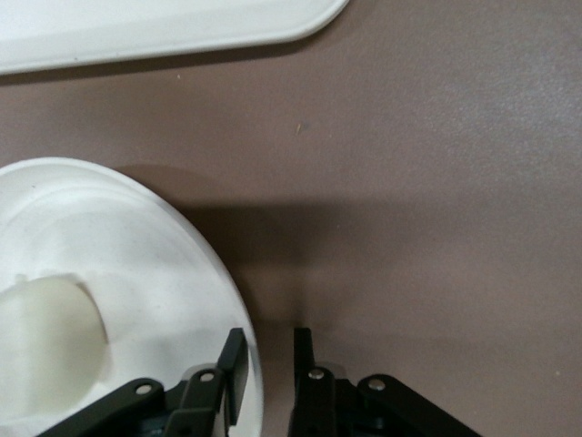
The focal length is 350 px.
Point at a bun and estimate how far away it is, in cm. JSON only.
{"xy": [45, 329], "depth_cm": 15.7}
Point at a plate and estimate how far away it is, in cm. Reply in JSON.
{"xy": [119, 238], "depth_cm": 17.3}
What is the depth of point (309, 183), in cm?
15.4
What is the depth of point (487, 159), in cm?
13.6
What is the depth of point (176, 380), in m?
0.18
